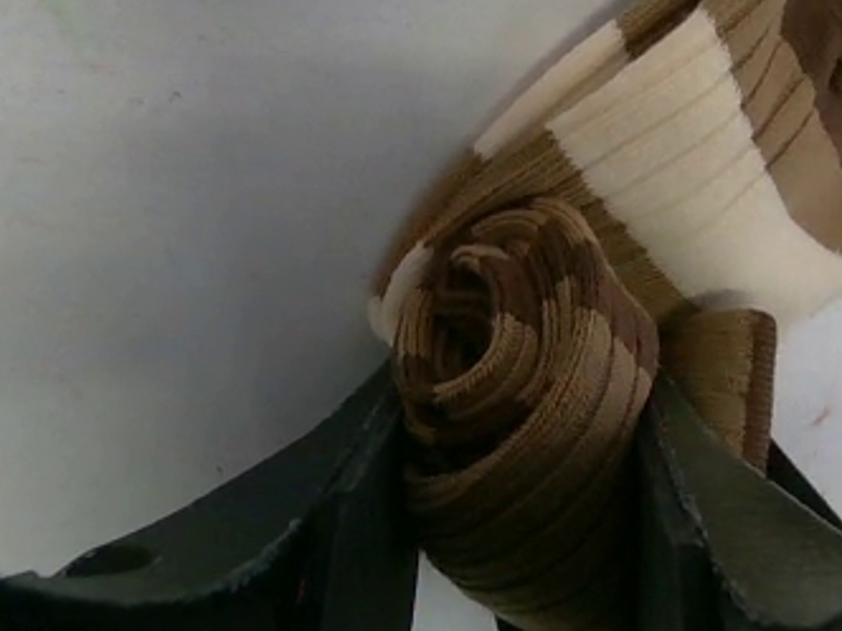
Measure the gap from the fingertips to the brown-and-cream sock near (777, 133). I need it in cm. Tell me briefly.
5.2 centimeters, roughly.
